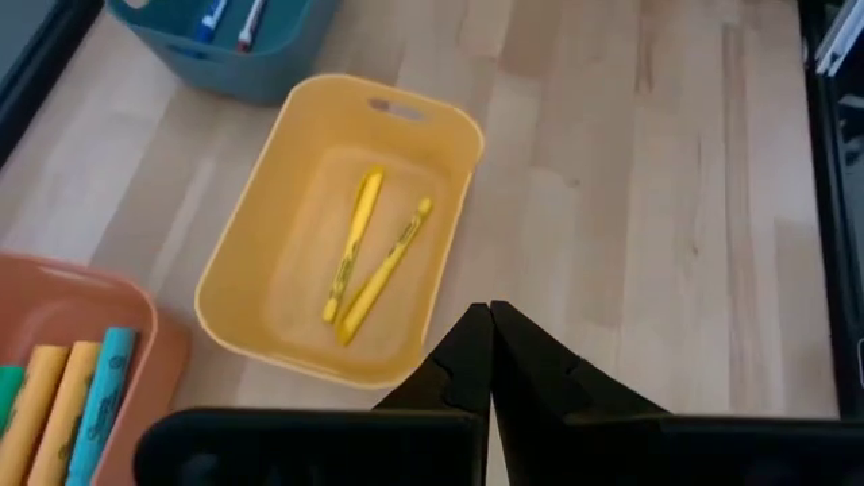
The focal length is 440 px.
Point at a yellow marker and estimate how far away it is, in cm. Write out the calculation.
Pixel: (370, 290)
Edge pixels: (339, 340), (429, 199)
Size in pixels = √((429 - 339)² + (340 - 199)²) = 167 px
Physical size ≈ 13.9 cm
Distance from the camera = focal length × physical size / size in pixels = 440 × 13.9 / 167 = 36.6 cm
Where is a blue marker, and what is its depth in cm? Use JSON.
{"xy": [118, 346], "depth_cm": 30.4}
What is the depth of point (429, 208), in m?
0.378
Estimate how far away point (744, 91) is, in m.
0.465
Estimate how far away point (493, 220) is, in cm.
38.2
